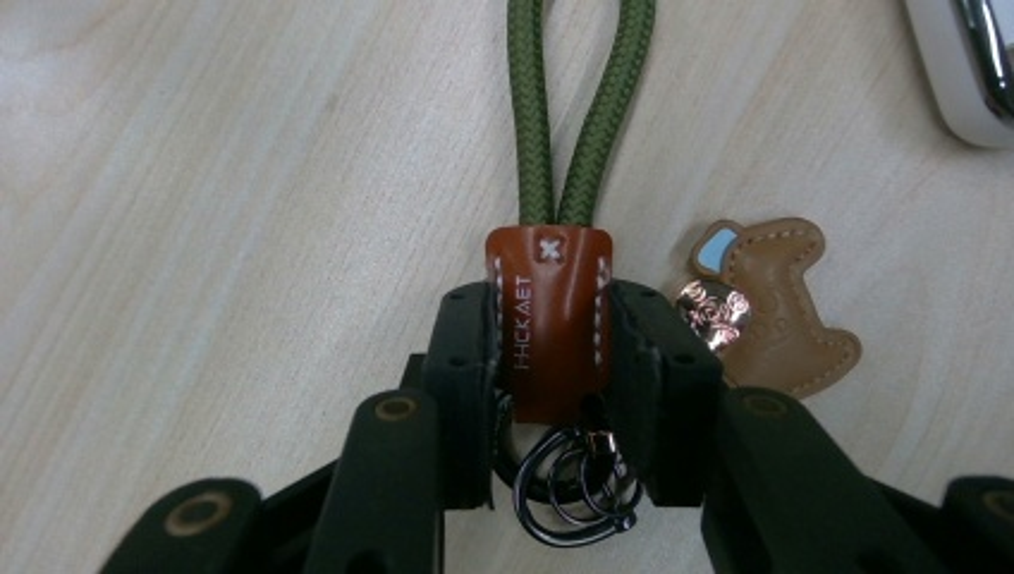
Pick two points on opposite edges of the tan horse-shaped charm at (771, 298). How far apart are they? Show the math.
True size ~ 3.8 cm
Edge pixels: (747, 226), (805, 396)
Size in pixels = sqrt((805 - 747)**2 + (396 - 226)**2) = 180 px
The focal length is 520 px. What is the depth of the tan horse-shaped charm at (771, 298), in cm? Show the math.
Depth = focal length * true size / size in pixels = 520 * 3.8 / 180 = 11.0 cm
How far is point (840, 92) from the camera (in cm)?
11.0
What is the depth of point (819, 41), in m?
0.109
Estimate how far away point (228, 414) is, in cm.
11.8
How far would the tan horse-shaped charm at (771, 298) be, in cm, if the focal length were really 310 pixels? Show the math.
Depth = focal length * true size / size in pixels = 310 * 3.8 / 180 = 6.5 cm
